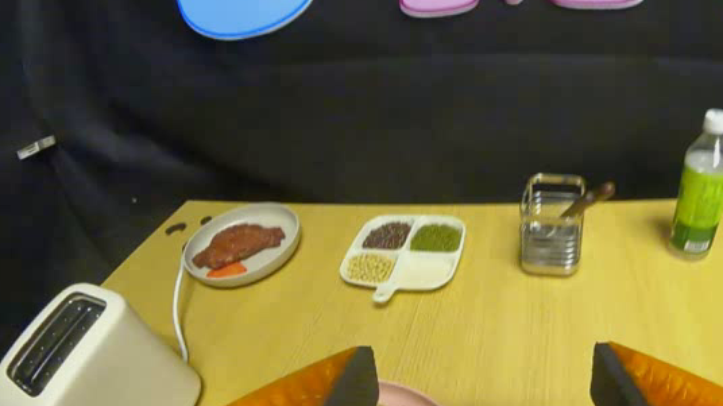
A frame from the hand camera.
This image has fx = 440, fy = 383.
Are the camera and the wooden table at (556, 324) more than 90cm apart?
no
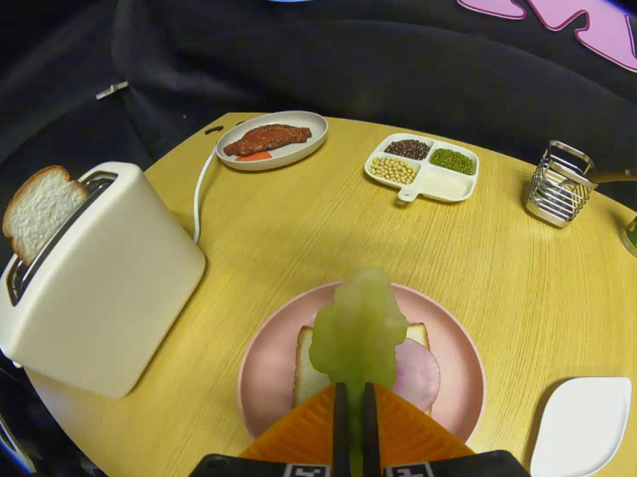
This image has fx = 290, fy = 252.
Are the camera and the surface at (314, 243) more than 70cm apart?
no
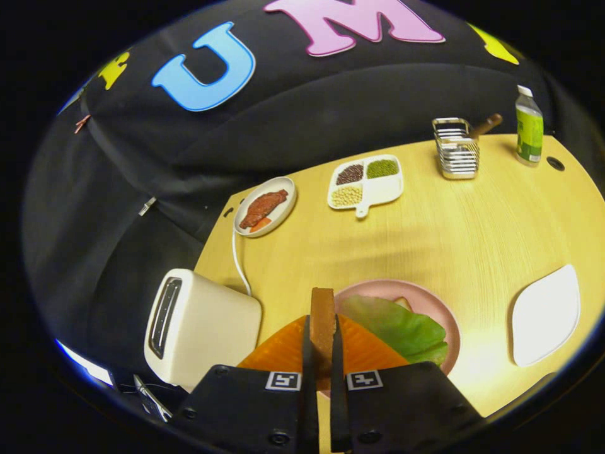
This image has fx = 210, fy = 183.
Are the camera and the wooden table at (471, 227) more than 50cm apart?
no
